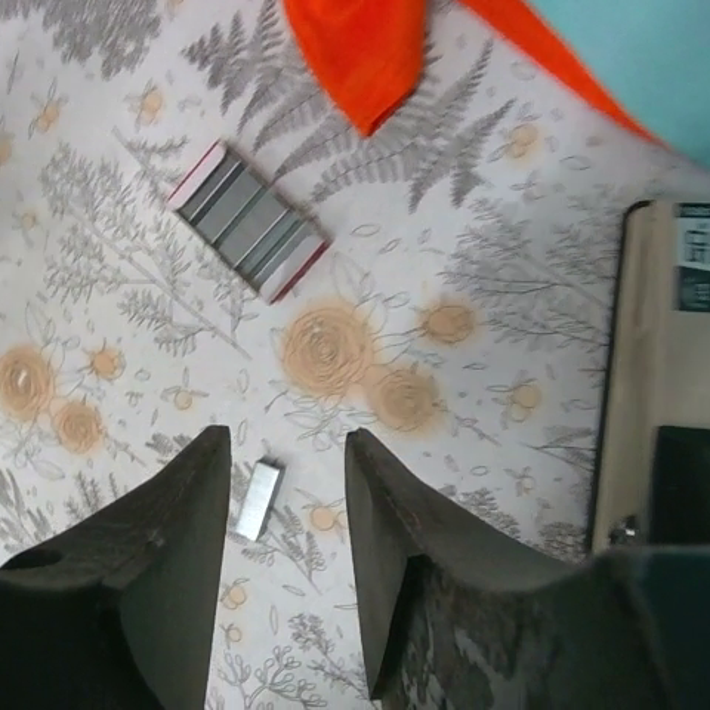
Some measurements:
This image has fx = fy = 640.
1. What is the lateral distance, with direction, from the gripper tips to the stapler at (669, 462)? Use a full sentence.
Seen from the wrist camera, the stapler at (669, 462) is offset from the fingertips by 12.1 cm to the right.
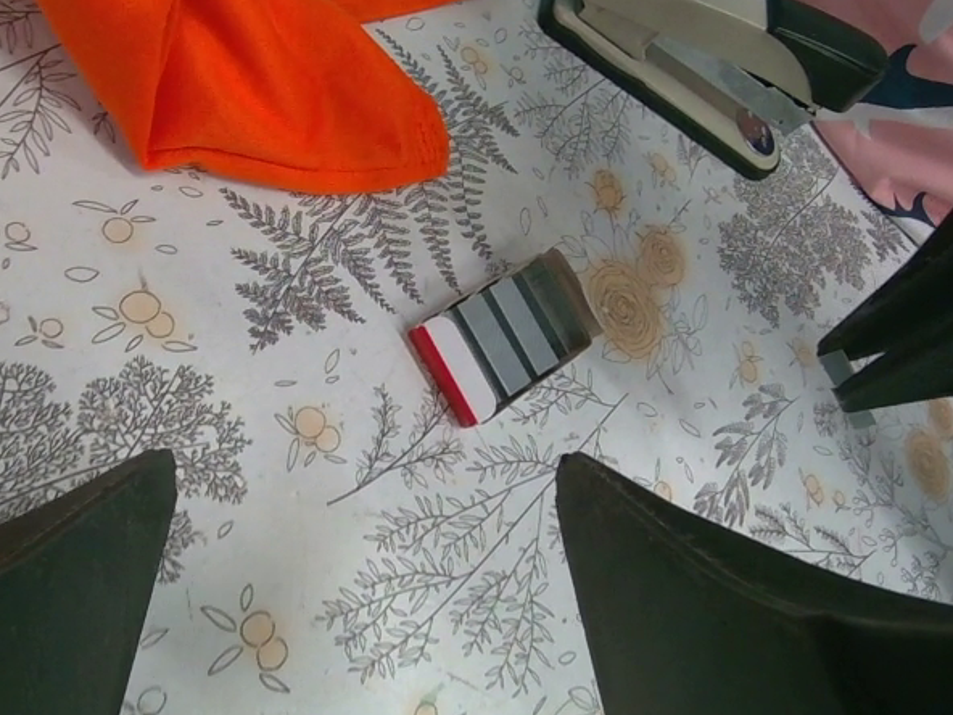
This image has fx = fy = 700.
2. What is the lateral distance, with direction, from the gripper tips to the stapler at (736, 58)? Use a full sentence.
Seen from the wrist camera, the stapler at (736, 58) is offset from the fingertips by 16.5 cm to the right.
